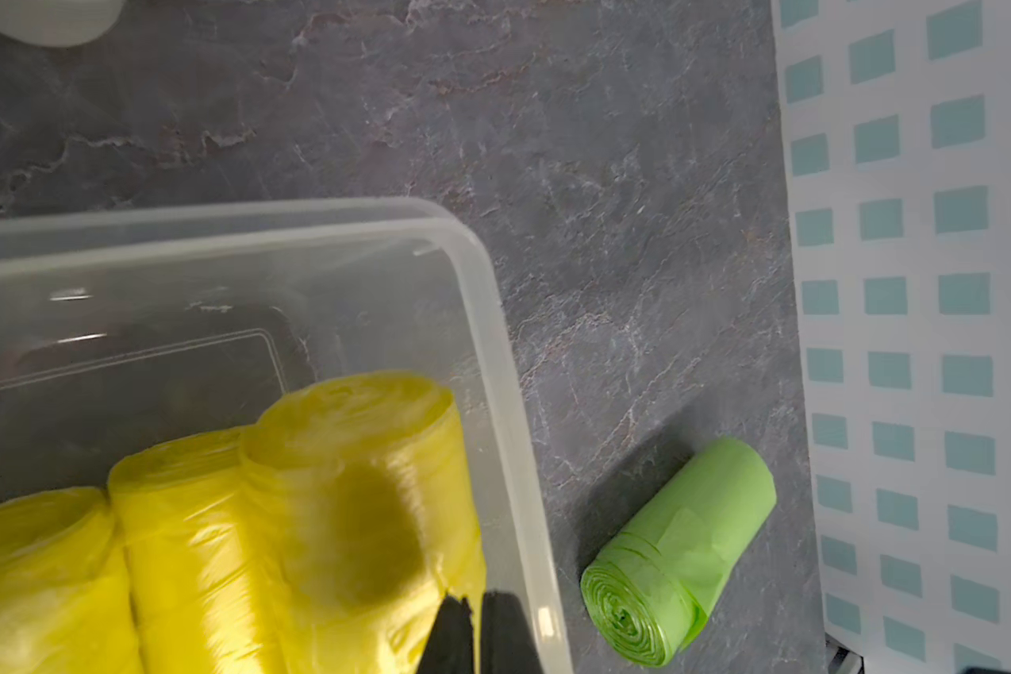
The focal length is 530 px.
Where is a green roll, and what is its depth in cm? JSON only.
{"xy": [655, 580], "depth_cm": 24.6}
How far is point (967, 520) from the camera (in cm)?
43.4
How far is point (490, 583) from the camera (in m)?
0.13
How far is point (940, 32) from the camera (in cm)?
38.7
